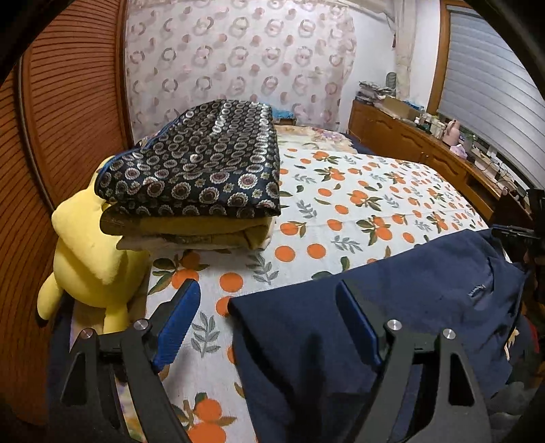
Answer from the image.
Give the depth of point (x=290, y=398) relative to the camera.
A) 11.0 cm B) 18.0 cm
A
Could you estimate how far point (x=140, y=196) is from the camera?
A) 55.2 cm B) 8.1 cm C) 15.3 cm D) 29.1 cm
C
Estimate the camera's range to the navy blue garment seen at (x=425, y=290).
A) 11.4 cm B) 41.2 cm C) 26.9 cm D) 17.5 cm
D
Length of the straight line joining the navy blue garment seen at (x=425, y=290) and the yellow plush toy seen at (x=89, y=258)?
A) 46.6 cm B) 89.3 cm
A
How far does point (x=238, y=258) sit from the wooden dresser seen at (x=408, y=136)?
A) 38.6 cm B) 17.8 cm C) 180.9 cm D) 83.6 cm
C
Which is further off, the yellow plush toy seen at (x=89, y=258) or the wooden dresser seen at (x=408, y=136)?
A) the wooden dresser B) the yellow plush toy
A
